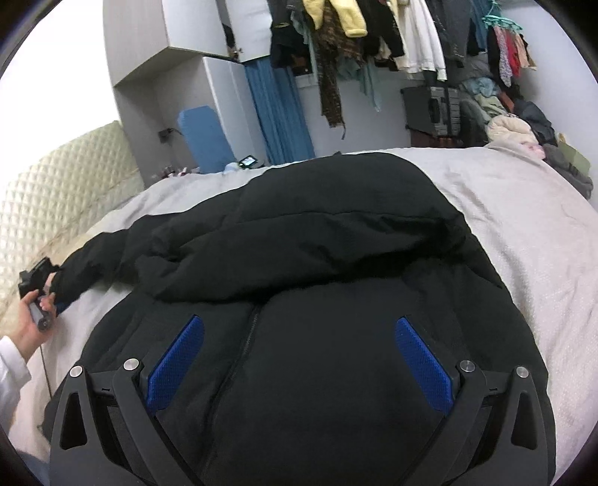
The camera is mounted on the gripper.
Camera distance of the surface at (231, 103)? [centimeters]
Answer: 134.5 centimeters.
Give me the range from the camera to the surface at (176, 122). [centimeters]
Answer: Estimated at 123.0 centimeters.
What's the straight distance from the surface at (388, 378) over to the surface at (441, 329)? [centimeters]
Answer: Just about 7.2 centimeters.
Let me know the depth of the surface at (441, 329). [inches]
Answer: 6.3 inches, roughly.
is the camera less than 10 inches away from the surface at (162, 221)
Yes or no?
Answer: no
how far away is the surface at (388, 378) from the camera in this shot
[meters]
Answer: Estimated at 0.131 meters.
